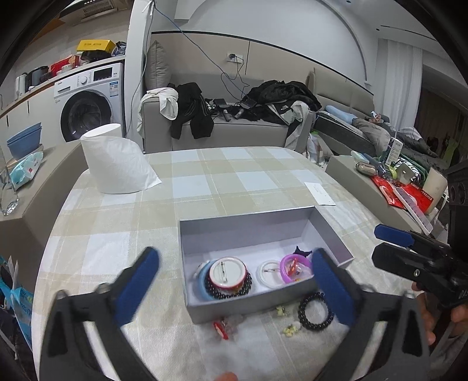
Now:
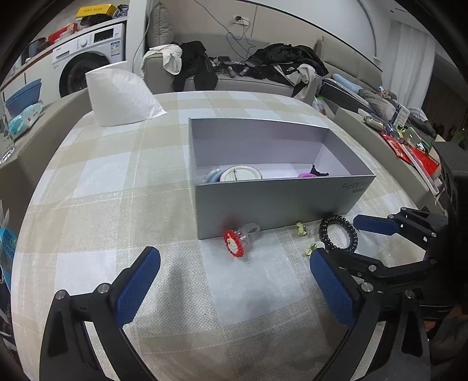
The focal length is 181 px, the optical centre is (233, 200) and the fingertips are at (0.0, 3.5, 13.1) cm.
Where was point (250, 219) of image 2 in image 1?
[234, 312]
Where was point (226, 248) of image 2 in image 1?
[215, 332]
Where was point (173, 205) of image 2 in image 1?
[170, 293]
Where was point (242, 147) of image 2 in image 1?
[229, 236]
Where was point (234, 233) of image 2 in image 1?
[220, 324]
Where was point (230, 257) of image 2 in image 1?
[219, 338]
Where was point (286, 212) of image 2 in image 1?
[266, 303]
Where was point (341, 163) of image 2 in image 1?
[323, 240]
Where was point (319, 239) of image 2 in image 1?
[297, 318]
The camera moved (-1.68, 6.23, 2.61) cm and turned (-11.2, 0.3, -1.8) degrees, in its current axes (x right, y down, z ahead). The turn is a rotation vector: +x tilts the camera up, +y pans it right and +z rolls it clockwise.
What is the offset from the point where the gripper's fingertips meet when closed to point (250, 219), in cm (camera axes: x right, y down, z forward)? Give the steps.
Same point in image 1: (234, 312)
Lens distortion: too large to triangulate
Depth by eye ≈ 14.2 cm
Right of the camera = (x - centre x) * depth / focal length = (250 - 233) * 14.2 / 181 = 1.3 cm
Down from the camera = (y - centre y) * depth / focal length = (219 - 200) * 14.2 / 181 = 1.5 cm
From the fingertips = (right, down, depth) - fingertips = (1.3, 1.5, 14.2) - (0.0, 3.5, 13.1) = (1.3, -2.0, 1.1) cm
Between the fingers? no
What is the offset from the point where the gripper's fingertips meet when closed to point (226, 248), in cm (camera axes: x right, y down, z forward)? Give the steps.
Same point in image 1: (215, 332)
Lens distortion: too large to triangulate
Depth by eye ≈ 14.6 cm
Right of the camera = (x - centre x) * depth / focal length = (226 - 233) * 14.6 / 181 = -0.6 cm
Down from the camera = (y - centre y) * depth / focal length = (248 - 200) * 14.6 / 181 = 3.9 cm
From the fingertips = (right, down, depth) - fingertips = (-0.6, 3.9, 14.6) - (0.0, 3.5, 13.1) = (-0.6, 0.4, 1.5) cm
Between the fingers? maybe
